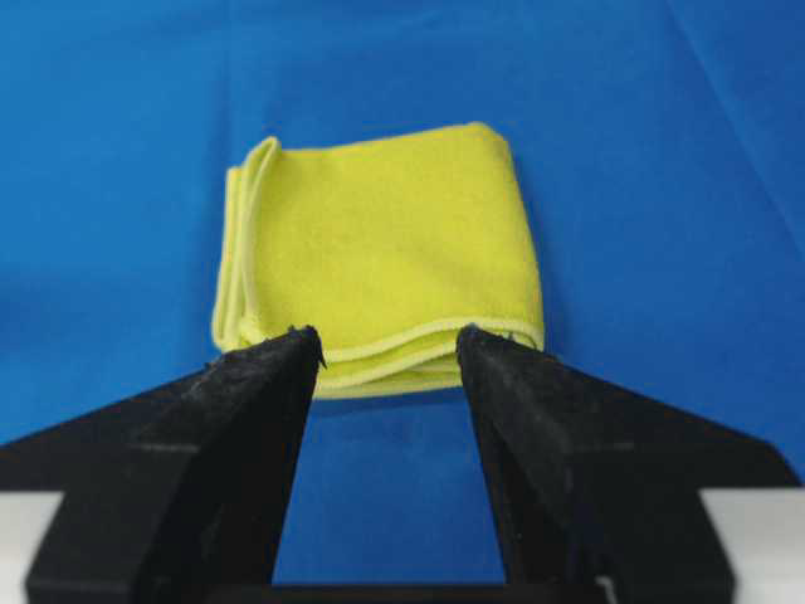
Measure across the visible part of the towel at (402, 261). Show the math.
Real size ≈ 15.0 cm
Edges: (219, 274), (535, 252)
Apparent size = √((535 - 219)² + (274 - 252)²) = 317 px
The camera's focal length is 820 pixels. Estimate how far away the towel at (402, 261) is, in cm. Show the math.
Depth = focal length × real size / apparent size = 820 × 15.0 / 317 = 38.8 cm
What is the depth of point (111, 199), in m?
0.448
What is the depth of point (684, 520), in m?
0.078
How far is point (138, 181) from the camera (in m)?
0.455
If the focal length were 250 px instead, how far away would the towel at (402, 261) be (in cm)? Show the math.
Depth = focal length × real size / apparent size = 250 × 15.0 / 317 = 11.8 cm
